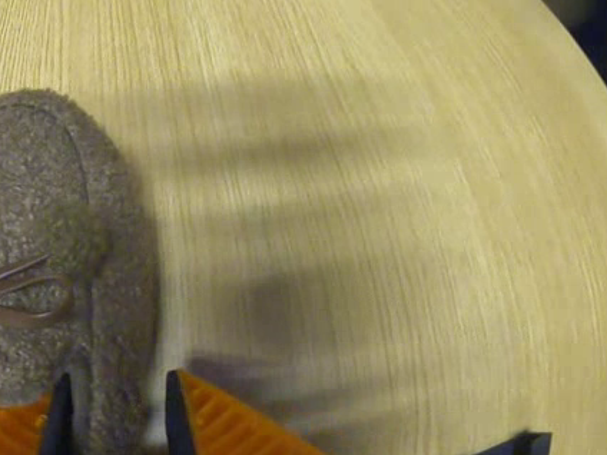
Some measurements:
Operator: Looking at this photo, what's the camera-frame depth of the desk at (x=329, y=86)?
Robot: 23.2 cm.
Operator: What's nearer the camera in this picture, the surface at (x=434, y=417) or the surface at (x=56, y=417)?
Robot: The surface at (x=56, y=417).
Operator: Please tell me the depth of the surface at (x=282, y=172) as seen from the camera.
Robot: 20.8 cm.
